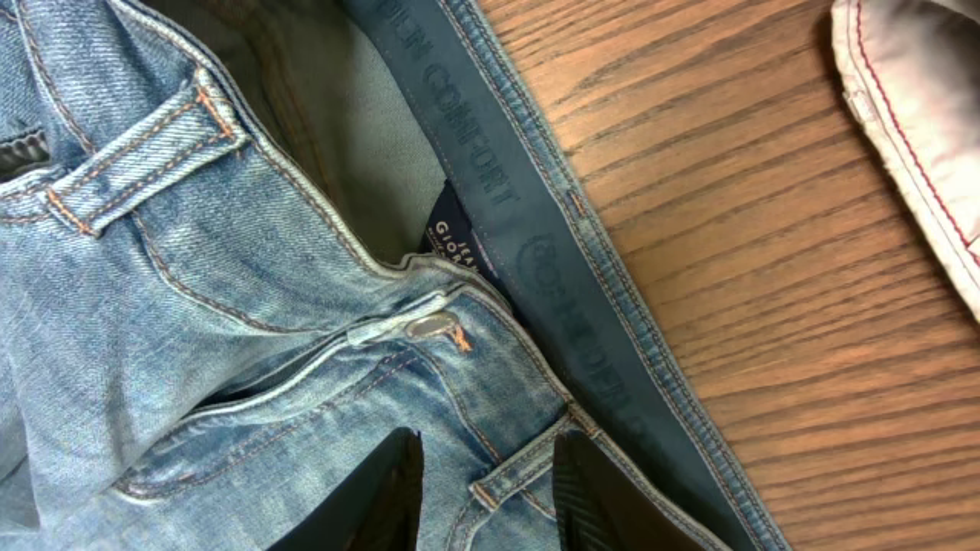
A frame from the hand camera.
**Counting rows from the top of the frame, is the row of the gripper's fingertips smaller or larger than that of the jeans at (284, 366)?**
Larger.

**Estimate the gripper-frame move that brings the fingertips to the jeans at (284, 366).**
Left by 7.6 cm / down by 3.8 cm / forward by 8.3 cm.

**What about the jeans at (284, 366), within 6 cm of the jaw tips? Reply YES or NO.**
NO.

